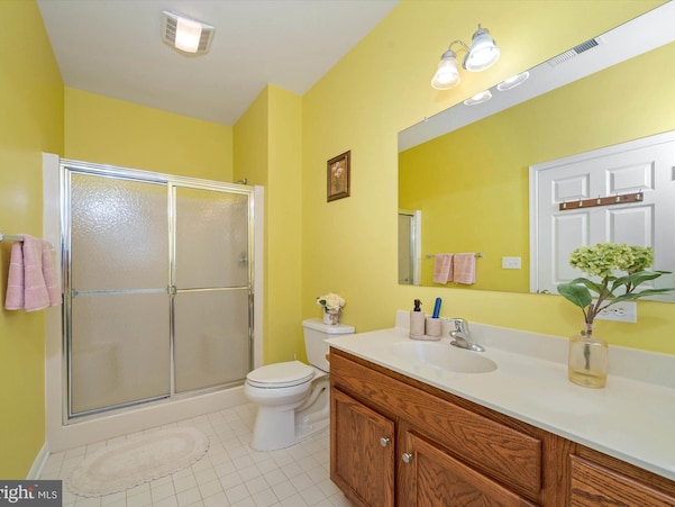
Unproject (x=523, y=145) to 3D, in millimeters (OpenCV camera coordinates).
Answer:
(744, -430, 1187)

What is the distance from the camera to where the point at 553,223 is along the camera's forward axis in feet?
3.55

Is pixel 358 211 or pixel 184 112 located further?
pixel 184 112

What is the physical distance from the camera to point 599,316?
0.96 meters

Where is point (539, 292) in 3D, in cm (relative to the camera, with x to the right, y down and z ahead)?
(76, 15, 111)

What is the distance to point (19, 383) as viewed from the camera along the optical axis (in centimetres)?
139

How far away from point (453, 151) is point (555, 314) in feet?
2.74

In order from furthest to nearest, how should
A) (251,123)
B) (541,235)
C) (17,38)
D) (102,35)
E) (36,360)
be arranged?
(251,123) → (102,35) → (36,360) → (17,38) → (541,235)

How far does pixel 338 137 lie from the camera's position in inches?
84.2

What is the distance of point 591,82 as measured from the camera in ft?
3.27

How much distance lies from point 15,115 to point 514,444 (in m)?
2.25

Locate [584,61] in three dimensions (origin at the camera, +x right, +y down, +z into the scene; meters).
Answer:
(0.84, -0.65, 1.01)

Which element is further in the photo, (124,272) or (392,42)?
(124,272)

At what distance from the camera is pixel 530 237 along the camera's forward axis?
45.0 inches

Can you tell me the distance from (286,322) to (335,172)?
127 centimetres

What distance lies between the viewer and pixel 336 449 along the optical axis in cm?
134

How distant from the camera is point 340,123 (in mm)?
2125

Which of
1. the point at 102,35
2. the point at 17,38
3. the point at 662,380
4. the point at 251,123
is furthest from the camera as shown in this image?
the point at 251,123

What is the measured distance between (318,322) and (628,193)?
69.3 inches

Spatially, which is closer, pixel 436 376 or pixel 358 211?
pixel 436 376

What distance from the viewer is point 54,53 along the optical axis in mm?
2133

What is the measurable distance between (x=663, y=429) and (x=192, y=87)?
3.27m

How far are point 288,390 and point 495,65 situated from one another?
1942mm
